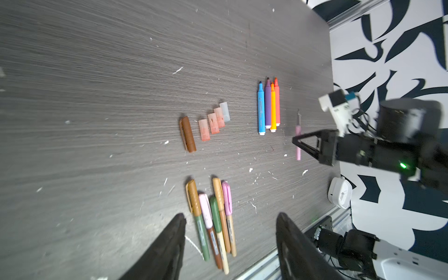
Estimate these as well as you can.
fingertip-to-brown cap at column 190, row 187 distance (inches) = 7.2
end effector to the pink cap at column 226, row 188 axial (inches) = 6.4
the blue marker at column 262, row 128 distance (gripper tips) (inches) = 11.6
